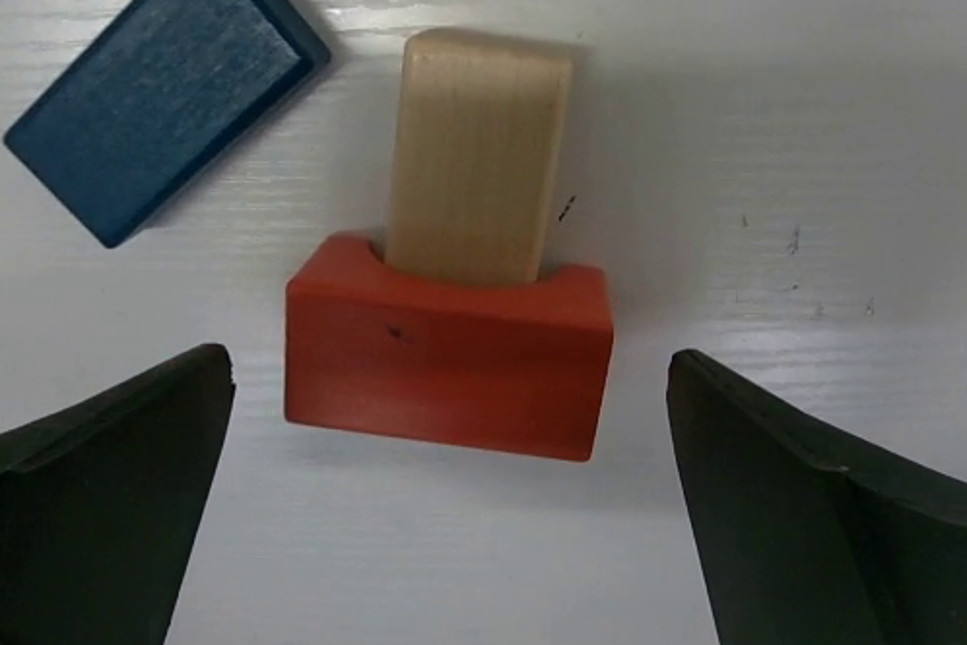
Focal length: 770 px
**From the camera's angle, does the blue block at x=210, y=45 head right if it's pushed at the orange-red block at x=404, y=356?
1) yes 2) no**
1)

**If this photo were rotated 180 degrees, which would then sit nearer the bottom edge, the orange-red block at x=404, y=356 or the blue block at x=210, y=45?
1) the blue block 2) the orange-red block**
1)

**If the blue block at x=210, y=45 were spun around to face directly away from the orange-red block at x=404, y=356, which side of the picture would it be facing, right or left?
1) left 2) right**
1)

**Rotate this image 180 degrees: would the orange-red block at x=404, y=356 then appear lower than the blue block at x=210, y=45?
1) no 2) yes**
1)

